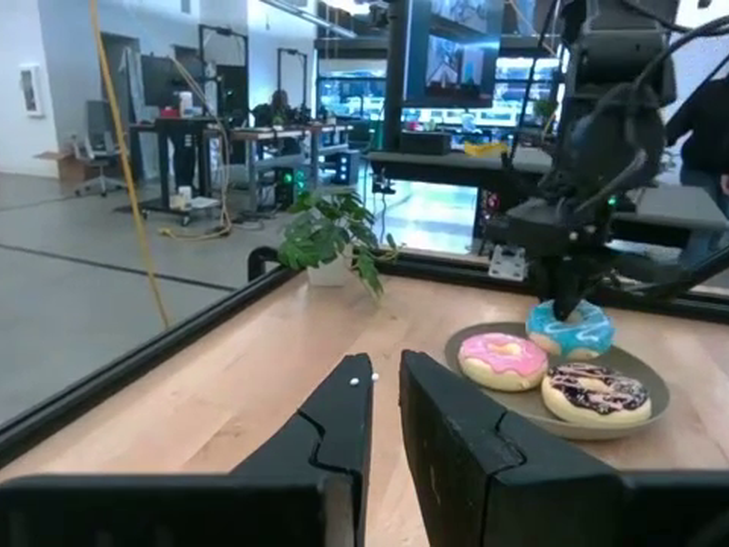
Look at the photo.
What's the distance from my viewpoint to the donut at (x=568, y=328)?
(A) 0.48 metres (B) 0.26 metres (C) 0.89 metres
A
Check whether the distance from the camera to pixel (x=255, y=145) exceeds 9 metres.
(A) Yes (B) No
B
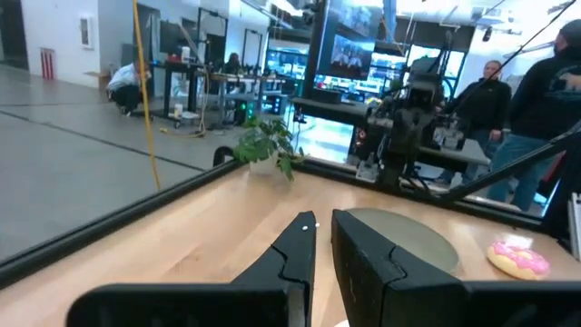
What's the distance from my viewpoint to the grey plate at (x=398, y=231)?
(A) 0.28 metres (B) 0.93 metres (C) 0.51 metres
C
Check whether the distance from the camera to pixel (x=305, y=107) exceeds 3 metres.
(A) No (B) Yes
A
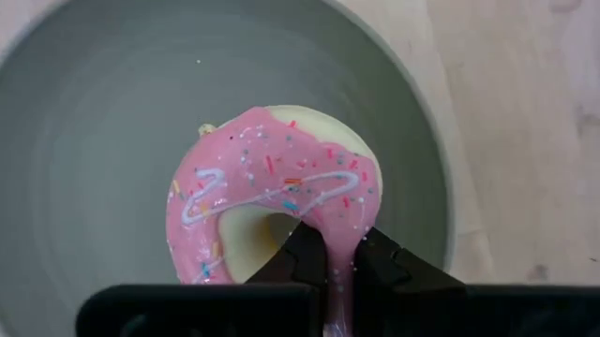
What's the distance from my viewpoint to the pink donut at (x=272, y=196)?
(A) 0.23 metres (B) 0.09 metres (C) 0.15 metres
B
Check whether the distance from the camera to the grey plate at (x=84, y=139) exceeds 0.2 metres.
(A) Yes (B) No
B
